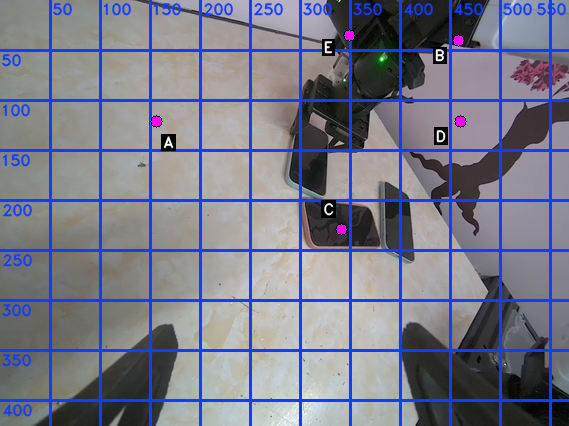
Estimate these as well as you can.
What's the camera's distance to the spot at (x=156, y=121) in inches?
about 12.2 inches
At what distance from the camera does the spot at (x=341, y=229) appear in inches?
about 14.8 inches
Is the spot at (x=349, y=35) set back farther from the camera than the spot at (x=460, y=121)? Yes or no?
no
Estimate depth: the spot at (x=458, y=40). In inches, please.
about 8.0 inches
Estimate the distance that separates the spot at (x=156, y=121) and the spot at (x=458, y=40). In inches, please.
about 13.4 inches
